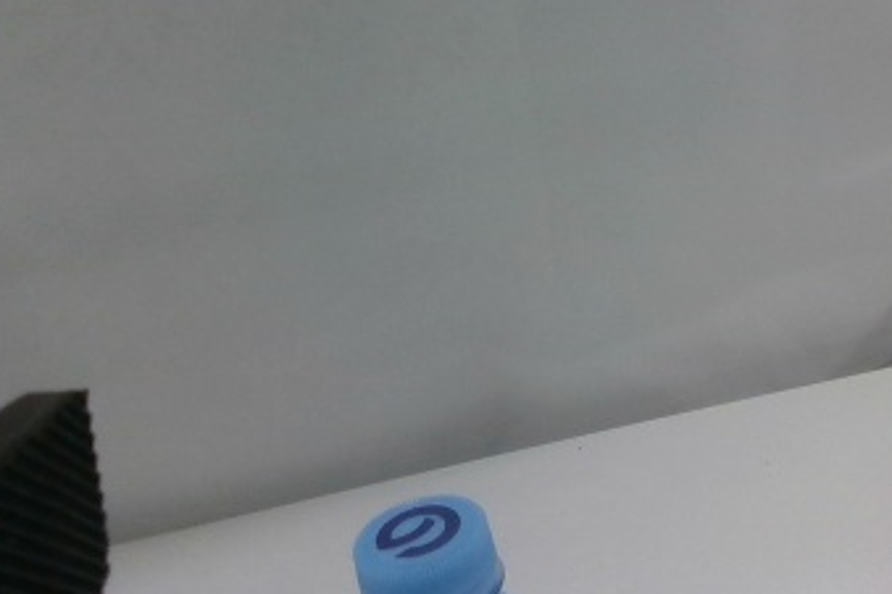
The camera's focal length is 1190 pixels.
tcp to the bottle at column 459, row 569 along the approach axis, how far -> 0.114m more.
